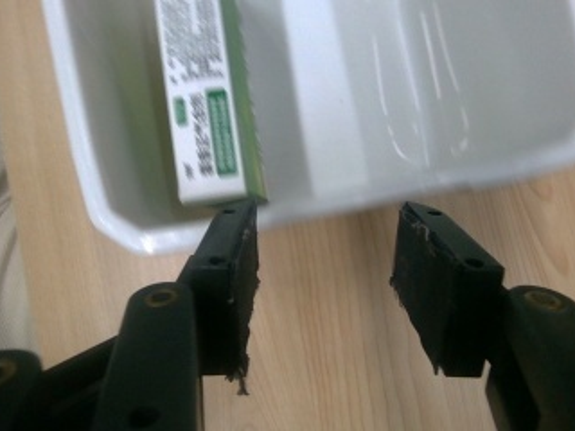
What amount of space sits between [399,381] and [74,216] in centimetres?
24.0

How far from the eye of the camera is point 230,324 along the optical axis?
0.076m

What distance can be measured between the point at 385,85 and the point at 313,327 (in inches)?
6.59

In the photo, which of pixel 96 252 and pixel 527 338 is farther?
pixel 96 252

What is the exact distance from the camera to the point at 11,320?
11.46 inches

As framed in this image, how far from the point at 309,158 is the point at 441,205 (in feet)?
0.302

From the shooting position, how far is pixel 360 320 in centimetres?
25.5

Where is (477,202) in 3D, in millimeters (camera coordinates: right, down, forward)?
(125, -9, 257)

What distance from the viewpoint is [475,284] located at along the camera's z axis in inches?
2.88

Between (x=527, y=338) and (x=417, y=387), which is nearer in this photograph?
(x=527, y=338)

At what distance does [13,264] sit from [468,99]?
13.73 inches

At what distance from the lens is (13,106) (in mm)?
260

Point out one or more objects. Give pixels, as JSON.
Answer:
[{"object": "carton", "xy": [205, 115]}]

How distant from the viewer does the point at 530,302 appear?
68 millimetres

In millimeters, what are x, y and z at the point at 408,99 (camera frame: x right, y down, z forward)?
(81, -77, 259)

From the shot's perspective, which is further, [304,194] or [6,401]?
[304,194]

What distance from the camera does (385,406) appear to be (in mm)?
253

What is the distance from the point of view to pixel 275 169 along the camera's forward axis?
258 millimetres
